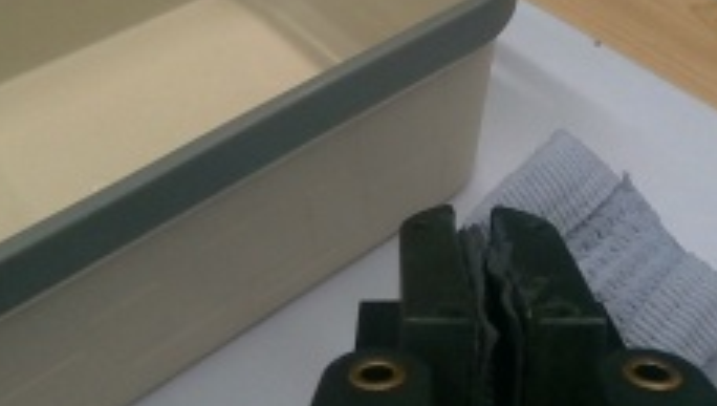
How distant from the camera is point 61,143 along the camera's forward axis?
0.288 meters

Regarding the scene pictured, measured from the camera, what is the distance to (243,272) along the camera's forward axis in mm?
198

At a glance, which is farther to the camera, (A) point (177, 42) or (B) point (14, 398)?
(A) point (177, 42)

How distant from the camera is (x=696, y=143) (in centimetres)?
26.1

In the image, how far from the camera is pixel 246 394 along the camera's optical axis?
0.210 meters

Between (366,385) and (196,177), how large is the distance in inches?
3.84

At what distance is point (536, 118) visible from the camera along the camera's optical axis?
27.7 cm

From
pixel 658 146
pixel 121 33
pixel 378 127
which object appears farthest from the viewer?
pixel 121 33

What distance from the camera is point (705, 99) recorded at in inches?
11.90

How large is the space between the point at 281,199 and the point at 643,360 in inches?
5.02

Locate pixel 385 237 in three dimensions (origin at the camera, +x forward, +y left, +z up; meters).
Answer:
(0.239, -0.010, -0.012)

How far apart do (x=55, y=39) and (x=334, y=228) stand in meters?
0.182

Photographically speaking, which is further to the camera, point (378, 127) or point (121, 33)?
point (121, 33)

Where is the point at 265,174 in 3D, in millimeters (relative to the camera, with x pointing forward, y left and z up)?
(175, 23, 7)

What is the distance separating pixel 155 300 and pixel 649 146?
0.191 metres

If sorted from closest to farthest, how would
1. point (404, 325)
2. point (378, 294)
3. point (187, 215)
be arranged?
1. point (404, 325)
2. point (187, 215)
3. point (378, 294)

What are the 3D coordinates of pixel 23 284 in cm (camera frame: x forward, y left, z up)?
(14.4, 6.8, -1.7)

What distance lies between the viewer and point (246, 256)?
0.637 ft

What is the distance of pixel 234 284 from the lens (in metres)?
0.200

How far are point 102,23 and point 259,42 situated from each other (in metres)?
0.072

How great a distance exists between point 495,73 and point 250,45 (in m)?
0.112

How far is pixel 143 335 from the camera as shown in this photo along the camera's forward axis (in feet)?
0.619

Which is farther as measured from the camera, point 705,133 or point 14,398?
point 705,133
